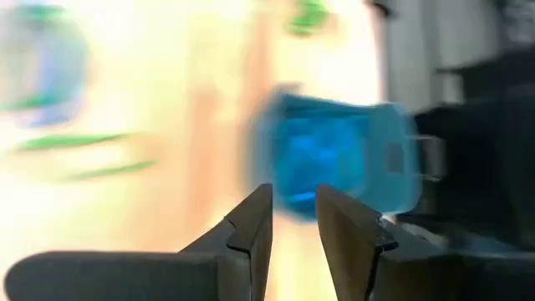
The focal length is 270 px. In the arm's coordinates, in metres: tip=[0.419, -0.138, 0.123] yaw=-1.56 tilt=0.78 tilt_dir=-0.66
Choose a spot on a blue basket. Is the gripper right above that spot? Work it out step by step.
Blue basket: pixel (334, 163)
Spot straight below the gripper: (201, 208)
Offset right in the image ≈ 0.118 m
Offset up in the image ≈ 0.044 m
Image right, in the arm's axes = (cos(yaw), sin(yaw)) = (cos(-1.56), sin(-1.56)) = (0.011, -1.000)
Image up, in the arm's axes = (-sin(yaw), cos(yaw)) = (1.000, 0.011)
Move = offset right * image right + offset up * image up = 0.118 * (0.011, -1.000) + 0.044 * (1.000, 0.011) = (0.045, -0.118) m
Goal = tip + move = (0.419, -0.138) + (0.045, -0.118) = (0.464, -0.256) m
Distance to move = sqrt(0.045^2 + (-0.118)^2) = 0.126 m
Lined up (within 0.02 m)? 0.126 >= 0.02, so no
